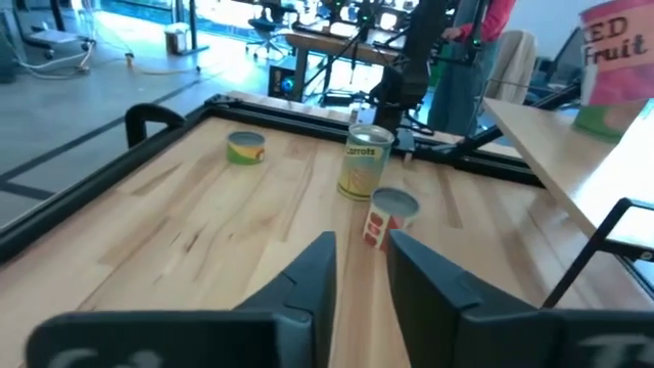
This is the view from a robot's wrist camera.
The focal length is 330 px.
[request] How far does the red-labelled can at pixel (393, 210) sit from the yellow-green can at pixel (371, 139)?
[reply] 116 mm
[request] 30 mm of clearance, enough for the yellow-green can at pixel (371, 139)? True or false?
[reply] False
[request] Compute the depth of the yellow-green can at pixel (371, 139) in camera coordinates.
[reply] 466 mm
[request] Give me the longest visible dimension of the yellow-green can at pixel (371, 139).
[reply] 113 mm
